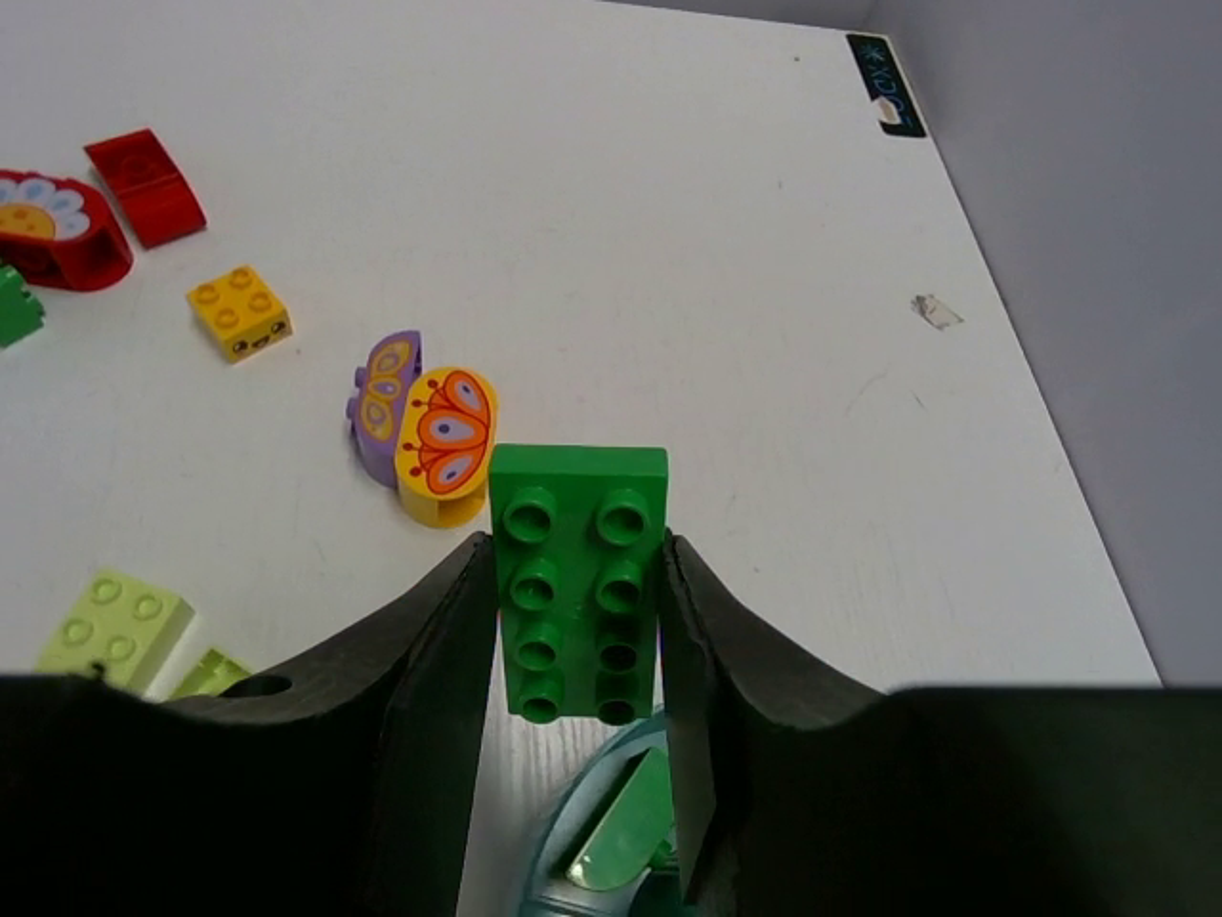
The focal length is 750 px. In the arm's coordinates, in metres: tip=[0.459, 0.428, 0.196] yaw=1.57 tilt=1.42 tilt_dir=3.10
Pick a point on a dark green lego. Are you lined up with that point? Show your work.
Dark green lego: at (579, 511)
Where the gripper would land if lowered straight down: (580, 552)
Offset right in the image ≈ -0.003 m
Offset up in the image ≈ 0.002 m
Image right, in the arm's axes = (cos(yaw), sin(yaw)) = (cos(1.57), sin(1.57)) = (0.001, 1.000)
Image up, in the arm's axes = (-sin(yaw), cos(yaw)) = (-1.000, 0.001)
Move = offset right × image right + offset up × image up = -0.003 × (0.001, 1.000) + 0.002 × (-1.000, 0.001) = (-0.002, -0.003) m
Target = tip + move = (0.459, 0.428) + (-0.002, -0.003) = (0.457, 0.425) m
Distance to move = √((-0.002)² + (-0.003)²) = 0.004 m
Lined up (within 0.02 m)? 0.004 < 0.02, so yes
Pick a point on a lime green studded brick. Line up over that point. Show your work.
Lime green studded brick: at (125, 625)
Where the gripper would land if lowered straight down: (580, 552)
Offset right in the image ≈ -0.137 m
Offset up in the image ≈ 0.024 m, after correcting for the viewing angle (in raw pixels, the point is below the landing spot)
Image right, in the arm's axes = (cos(yaw), sin(yaw)) = (cos(1.57), sin(1.57)) = (0.001, 1.000)
Image up, in the arm's axes = (-sin(yaw), cos(yaw)) = (-1.000, 0.001)
Move = offset right × image right + offset up × image up = -0.137 × (0.001, 1.000) + 0.024 × (-1.000, 0.001) = (-0.024, -0.137) m
Target = tip + move = (0.459, 0.428) + (-0.024, -0.137) = (0.435, 0.291) m
Distance to move = √((-0.024)² + (-0.137)²) = 0.139 m
Lined up before the move (within 0.02 m)? 0.139 ≥ 0.02, so no
